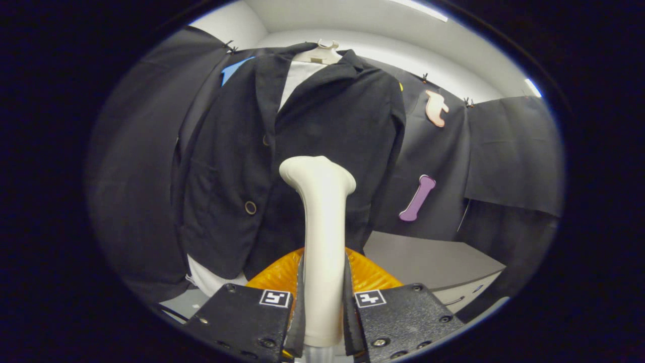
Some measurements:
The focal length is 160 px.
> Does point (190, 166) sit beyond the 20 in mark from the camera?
no
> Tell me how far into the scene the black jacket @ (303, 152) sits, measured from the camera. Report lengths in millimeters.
244 mm
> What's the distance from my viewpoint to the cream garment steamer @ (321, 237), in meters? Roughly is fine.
0.12 m
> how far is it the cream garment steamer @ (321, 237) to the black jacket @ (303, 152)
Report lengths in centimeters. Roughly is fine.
17 cm
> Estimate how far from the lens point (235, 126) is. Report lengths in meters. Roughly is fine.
0.24 m
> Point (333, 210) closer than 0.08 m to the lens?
no
